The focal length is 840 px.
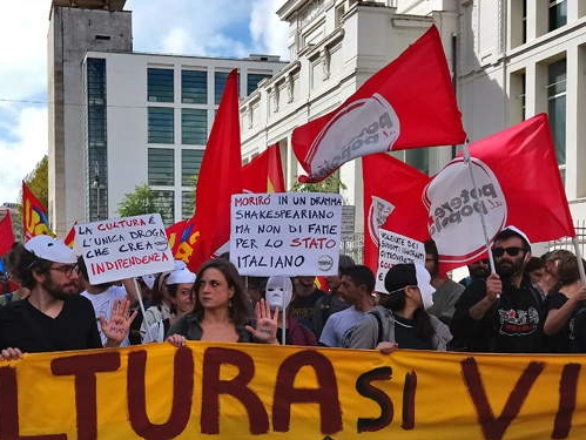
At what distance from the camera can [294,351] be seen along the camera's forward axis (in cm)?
392

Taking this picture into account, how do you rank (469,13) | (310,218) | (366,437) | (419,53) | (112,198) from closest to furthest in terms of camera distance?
(366,437) → (310,218) → (419,53) → (469,13) → (112,198)

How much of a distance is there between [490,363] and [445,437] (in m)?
0.40

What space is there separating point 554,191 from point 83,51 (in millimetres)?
69926

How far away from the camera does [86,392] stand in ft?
12.0

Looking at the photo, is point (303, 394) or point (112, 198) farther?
point (112, 198)

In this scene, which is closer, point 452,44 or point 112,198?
point 452,44

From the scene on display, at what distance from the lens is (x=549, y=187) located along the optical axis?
748 cm

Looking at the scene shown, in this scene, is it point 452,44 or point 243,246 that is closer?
point 243,246

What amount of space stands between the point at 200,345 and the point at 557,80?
849 inches

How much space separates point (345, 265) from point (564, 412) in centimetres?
230

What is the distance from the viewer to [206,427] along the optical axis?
3735mm

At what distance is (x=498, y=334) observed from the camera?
526 centimetres

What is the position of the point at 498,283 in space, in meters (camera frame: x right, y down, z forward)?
(1.18, 0.38, 5.04)

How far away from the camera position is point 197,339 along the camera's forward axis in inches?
168

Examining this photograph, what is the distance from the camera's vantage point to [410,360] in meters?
3.95

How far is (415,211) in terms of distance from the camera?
28.7 feet

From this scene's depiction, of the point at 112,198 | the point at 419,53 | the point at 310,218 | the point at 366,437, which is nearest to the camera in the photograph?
the point at 366,437

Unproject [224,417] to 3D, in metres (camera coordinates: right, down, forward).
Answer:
(-0.31, 0.91, 3.78)

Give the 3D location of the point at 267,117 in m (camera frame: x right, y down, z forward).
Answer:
(-1.09, -4.03, 34.02)

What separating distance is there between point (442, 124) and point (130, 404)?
3402mm

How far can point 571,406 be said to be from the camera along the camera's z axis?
3982mm

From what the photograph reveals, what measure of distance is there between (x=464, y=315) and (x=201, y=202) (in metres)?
2.59
